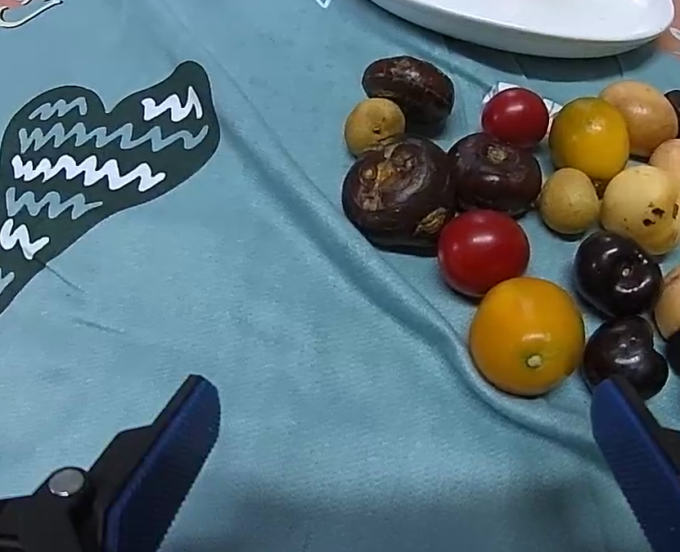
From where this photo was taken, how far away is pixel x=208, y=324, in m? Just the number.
0.179
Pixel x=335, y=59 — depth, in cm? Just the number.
26.6
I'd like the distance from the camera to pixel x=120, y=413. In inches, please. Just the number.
6.3
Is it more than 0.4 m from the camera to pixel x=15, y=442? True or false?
false
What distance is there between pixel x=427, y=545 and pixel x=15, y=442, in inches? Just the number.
5.8
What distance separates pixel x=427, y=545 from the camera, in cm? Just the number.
13.3
